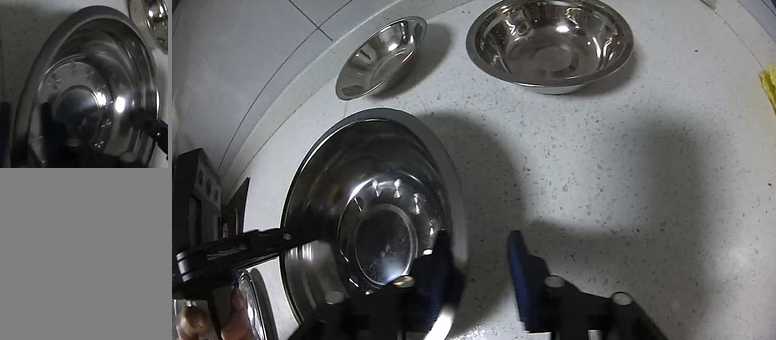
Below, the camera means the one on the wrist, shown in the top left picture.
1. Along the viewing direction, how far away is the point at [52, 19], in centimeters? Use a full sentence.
The camera sees the point at [52, 19] at a depth of 14.7 centimeters.
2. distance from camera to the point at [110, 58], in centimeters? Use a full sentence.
The camera is separated from the point at [110, 58] by 16.6 centimeters.
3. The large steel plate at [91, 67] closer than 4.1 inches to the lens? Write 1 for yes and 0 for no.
0
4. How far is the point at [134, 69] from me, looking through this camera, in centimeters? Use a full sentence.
The distance from the camera to the point at [134, 69] is 17.7 centimeters.
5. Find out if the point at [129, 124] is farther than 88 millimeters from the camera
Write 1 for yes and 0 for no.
1
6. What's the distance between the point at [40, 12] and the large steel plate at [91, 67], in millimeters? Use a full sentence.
The direct distance between the point at [40, 12] and the large steel plate at [91, 67] works out to 66 millimeters.
